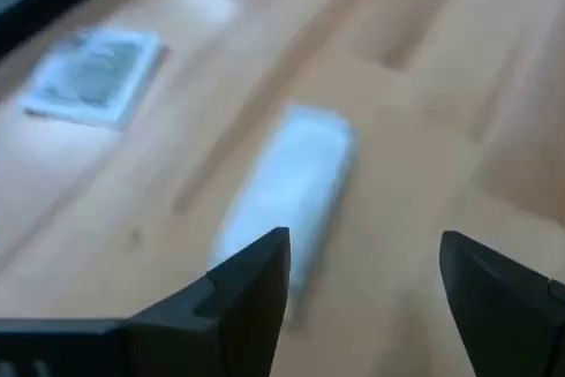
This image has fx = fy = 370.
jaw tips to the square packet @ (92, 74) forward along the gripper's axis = 9.5 cm
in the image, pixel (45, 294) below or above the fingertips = below
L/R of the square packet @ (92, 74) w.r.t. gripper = left
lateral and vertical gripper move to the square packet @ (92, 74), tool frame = 13.2 cm to the left / 4.6 cm up
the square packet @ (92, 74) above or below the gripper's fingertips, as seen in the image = above
